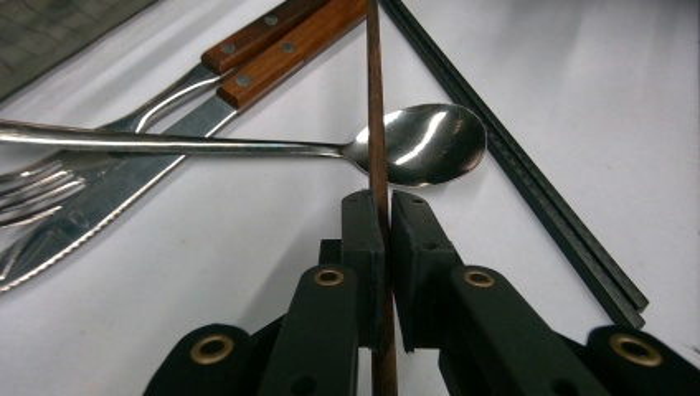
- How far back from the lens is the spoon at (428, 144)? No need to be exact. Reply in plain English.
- Roughly 13 centimetres from the viewpoint.
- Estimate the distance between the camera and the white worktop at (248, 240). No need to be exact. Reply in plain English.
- Close to 12 centimetres.
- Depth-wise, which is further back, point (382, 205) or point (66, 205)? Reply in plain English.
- I think point (66, 205).
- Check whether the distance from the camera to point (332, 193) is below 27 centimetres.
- Yes
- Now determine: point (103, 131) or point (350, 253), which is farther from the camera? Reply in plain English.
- Probably point (103, 131).
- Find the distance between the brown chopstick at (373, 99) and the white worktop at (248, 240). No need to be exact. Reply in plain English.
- I get 6 centimetres.
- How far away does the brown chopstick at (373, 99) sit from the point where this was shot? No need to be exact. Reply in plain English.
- Maybe 11 centimetres.
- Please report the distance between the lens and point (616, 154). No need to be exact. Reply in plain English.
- 16 centimetres, roughly.
